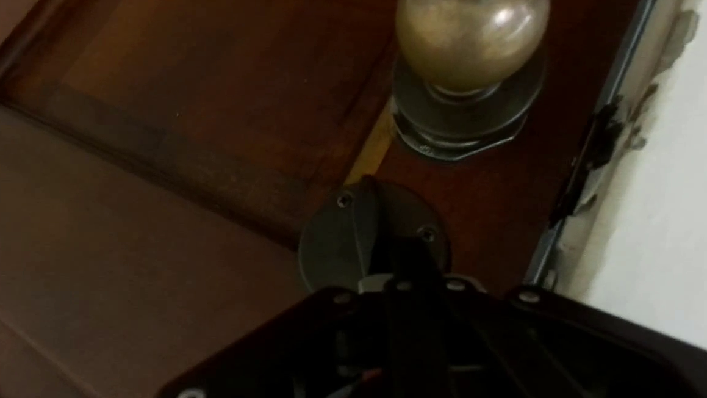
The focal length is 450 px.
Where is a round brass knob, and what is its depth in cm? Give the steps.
Location: (471, 29)
Endpoints: (398, 40), (540, 40)
Size in the image = 540 - 398 = 142 px
Actual size ≈ 4.8 cm
Distance = focal length · actual size / size in the image = 450 · 4.8 / 142 = 15.2 cm
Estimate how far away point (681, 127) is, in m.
0.15
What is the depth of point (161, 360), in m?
0.20
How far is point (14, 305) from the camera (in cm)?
23.4
